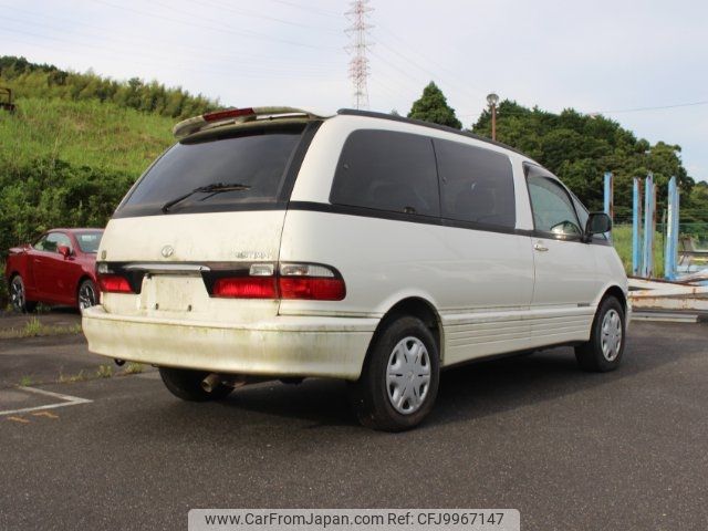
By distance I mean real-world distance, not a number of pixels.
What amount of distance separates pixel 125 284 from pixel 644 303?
9903mm

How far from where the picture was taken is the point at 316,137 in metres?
4.19

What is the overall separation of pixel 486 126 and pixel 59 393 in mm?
74087

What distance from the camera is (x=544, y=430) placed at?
176 inches

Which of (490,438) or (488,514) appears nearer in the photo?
(488,514)

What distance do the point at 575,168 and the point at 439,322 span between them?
64.8m

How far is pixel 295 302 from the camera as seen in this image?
12.7 ft

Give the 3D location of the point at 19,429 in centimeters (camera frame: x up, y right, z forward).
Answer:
(-102, -208, 449)

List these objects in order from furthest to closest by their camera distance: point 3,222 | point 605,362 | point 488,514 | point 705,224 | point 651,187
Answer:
point 705,224
point 651,187
point 3,222
point 605,362
point 488,514

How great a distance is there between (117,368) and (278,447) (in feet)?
10.7

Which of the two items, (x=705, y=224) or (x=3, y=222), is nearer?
(x=3, y=222)

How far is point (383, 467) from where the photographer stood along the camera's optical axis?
369cm

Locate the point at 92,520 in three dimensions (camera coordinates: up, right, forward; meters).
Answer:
(-1.06, -1.09, 3.01)

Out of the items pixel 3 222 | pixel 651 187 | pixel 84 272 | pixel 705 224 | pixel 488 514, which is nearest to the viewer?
pixel 488 514

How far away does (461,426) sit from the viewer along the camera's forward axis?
4.57 m

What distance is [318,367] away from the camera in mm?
3891

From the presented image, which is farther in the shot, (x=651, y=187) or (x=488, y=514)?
(x=651, y=187)

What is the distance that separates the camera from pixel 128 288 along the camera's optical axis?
176 inches

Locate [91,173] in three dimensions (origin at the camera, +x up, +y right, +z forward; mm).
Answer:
(2112, -6008, 16516)

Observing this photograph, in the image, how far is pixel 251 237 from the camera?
394cm

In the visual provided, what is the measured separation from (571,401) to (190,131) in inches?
133

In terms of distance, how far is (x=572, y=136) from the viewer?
69375mm

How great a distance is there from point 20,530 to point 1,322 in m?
8.69
